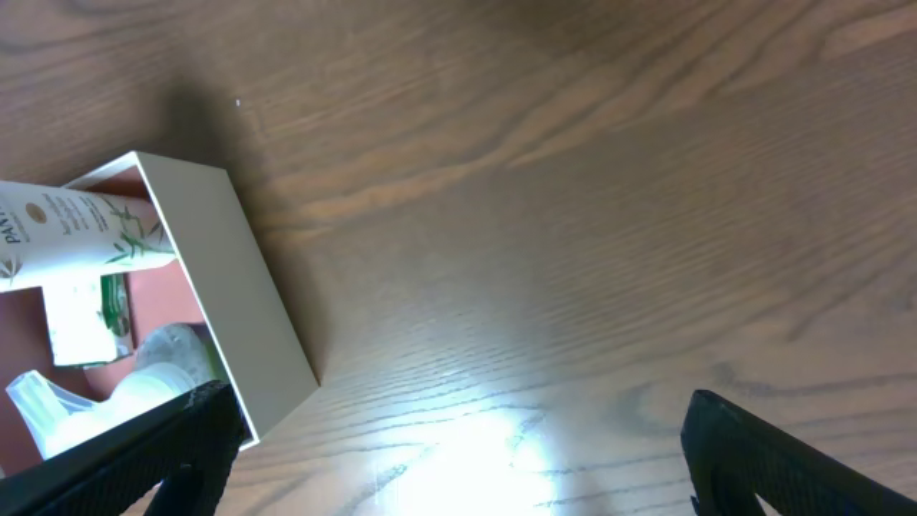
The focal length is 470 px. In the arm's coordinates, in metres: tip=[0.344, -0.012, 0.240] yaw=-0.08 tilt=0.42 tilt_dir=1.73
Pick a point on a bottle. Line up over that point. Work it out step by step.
Bottle: at (75, 231)
Spot straight below the gripper: (492, 296)
Error right in the image ≈ -0.226 m
Error up in the image ≈ 0.043 m
Image right, in the arm's axes = (cos(yaw), sin(yaw)) = (cos(-0.08), sin(-0.08)) = (0.997, -0.080)
Image up, in the arm's axes = (-sin(yaw), cos(yaw)) = (0.080, 0.997)
Move = error right * image right + error up * image up = -0.226 * (0.997, -0.080) + 0.043 * (0.080, 0.997) = (-0.222, 0.061) m
Goal = tip + move = (0.344, -0.012) + (-0.222, 0.061) = (0.122, 0.049) m
Distance to move = sqrt((-0.222)^2 + 0.061^2) = 0.230 m
Lined up before the move (within 0.02 m)? 0.230 >= 0.02, so no
